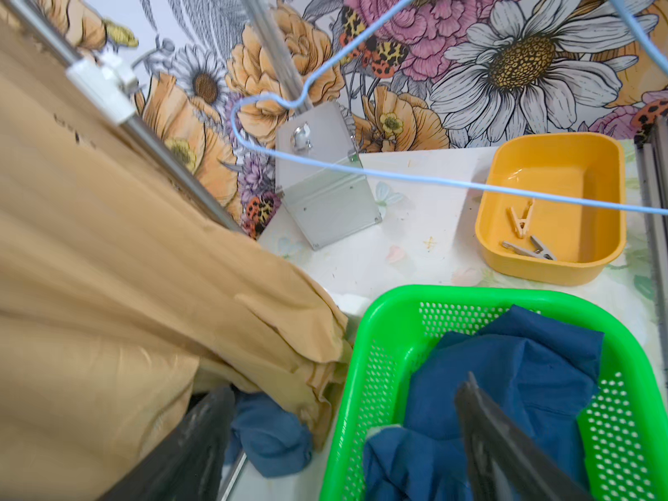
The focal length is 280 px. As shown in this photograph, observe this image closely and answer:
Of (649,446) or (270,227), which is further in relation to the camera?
(270,227)

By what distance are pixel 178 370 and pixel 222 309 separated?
115mm

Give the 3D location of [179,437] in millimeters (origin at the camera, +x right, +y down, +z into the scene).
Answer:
(-39, 44, 75)

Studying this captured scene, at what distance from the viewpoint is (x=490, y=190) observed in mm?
435

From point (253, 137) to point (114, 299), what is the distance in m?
0.57

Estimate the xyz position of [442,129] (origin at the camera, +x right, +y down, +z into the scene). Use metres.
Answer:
(0.260, -0.273, 0.653)

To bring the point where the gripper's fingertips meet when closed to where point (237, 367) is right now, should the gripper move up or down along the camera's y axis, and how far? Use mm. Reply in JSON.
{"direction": "down", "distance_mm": 55}

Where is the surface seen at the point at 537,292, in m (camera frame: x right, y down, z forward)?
(0.219, 0.042, 0.291)

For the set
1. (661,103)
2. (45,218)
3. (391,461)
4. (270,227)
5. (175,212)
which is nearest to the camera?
(45,218)

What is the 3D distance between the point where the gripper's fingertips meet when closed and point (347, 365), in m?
0.33

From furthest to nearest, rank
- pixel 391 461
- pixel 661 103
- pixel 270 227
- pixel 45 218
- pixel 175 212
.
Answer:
pixel 270 227 → pixel 661 103 → pixel 175 212 → pixel 391 461 → pixel 45 218

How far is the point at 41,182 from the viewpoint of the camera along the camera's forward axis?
8.11 inches

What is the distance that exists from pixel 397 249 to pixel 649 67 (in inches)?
18.86

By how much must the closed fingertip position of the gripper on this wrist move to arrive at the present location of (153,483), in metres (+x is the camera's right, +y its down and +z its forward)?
(-0.043, -0.002, -0.034)

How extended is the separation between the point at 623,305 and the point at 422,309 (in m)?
0.25

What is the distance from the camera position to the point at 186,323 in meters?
0.24

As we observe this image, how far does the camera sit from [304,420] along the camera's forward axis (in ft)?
1.30

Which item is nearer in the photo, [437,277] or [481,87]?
[437,277]

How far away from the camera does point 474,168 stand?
55.8 cm

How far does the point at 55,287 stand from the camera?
0.17 meters

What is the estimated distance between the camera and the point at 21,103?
0.24 meters

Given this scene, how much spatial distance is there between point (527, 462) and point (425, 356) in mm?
352

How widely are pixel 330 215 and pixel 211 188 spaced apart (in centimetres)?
27.2

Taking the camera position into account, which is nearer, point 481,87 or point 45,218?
point 45,218

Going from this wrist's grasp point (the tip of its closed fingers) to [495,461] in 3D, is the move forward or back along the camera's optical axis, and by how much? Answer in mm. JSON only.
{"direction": "back", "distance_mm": 23}

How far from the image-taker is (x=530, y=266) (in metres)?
0.36

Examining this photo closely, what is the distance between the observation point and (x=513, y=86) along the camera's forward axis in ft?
1.70
